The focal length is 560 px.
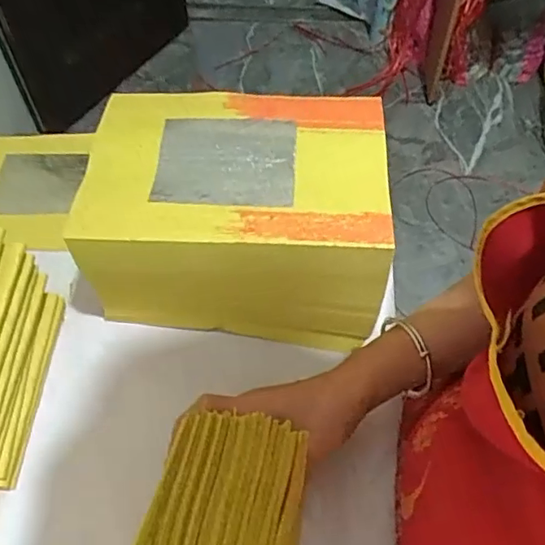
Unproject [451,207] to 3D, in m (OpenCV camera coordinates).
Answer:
(0.566, -0.208, 1.783)

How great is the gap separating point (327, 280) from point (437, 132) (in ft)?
6.08

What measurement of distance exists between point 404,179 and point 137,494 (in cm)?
151.9

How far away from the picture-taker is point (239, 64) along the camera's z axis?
2.25 metres

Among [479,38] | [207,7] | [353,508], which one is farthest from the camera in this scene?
[207,7]

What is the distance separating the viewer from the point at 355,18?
8.025 feet

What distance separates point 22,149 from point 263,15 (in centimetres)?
195.6

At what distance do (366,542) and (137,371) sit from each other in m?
0.23

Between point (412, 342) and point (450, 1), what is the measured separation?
200.4 centimetres

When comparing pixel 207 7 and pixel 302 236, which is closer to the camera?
pixel 302 236

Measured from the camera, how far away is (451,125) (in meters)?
2.08

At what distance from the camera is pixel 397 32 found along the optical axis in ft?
7.17

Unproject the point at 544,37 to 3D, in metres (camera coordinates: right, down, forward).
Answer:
(1.009, -0.873, 2.084)

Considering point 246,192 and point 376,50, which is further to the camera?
point 376,50

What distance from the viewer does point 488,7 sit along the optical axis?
196.2cm

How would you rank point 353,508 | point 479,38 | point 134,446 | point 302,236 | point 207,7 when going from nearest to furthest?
point 302,236 → point 353,508 → point 134,446 → point 479,38 → point 207,7

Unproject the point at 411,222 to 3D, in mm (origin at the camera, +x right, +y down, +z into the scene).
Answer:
(420, -151, 1701)

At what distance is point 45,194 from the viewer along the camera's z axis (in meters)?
0.63

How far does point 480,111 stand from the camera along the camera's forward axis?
2112 millimetres

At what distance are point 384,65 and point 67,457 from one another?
6.733ft

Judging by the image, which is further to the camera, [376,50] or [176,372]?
[376,50]

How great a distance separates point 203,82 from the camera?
222.1cm

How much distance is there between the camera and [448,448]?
0.30 meters
